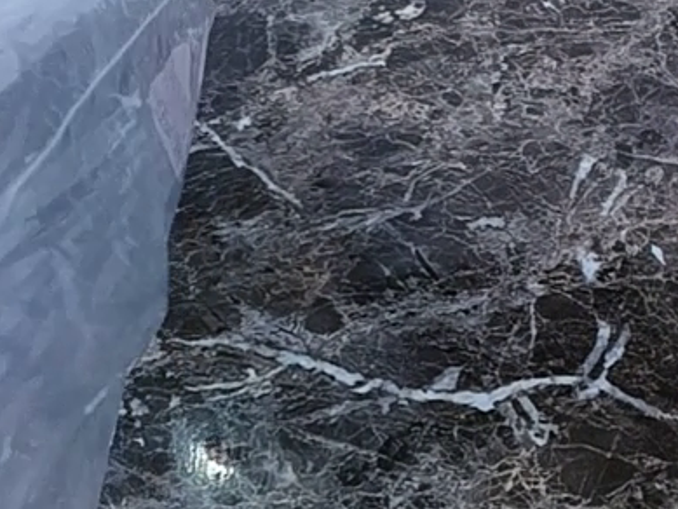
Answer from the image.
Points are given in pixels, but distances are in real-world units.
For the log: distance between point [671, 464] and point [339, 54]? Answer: About 247 millimeters.
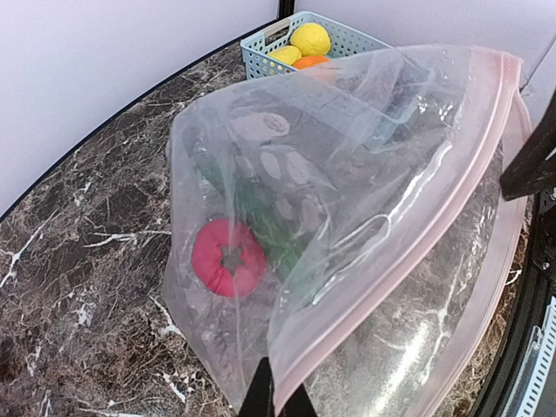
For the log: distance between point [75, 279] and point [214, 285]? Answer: About 191 millimeters.
